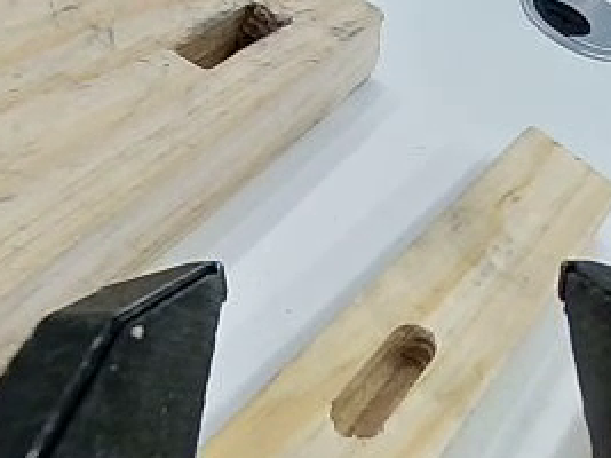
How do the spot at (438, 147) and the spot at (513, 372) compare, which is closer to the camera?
spot at (513, 372)
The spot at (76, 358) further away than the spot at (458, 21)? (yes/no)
No.
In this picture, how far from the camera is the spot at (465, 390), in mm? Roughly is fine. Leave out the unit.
143
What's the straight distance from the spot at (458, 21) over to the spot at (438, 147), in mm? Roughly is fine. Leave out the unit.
82
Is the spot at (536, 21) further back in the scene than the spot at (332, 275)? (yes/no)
Yes.
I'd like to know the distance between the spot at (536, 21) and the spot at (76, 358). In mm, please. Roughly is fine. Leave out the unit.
277
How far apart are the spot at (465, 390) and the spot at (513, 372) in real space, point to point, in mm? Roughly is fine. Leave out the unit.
38
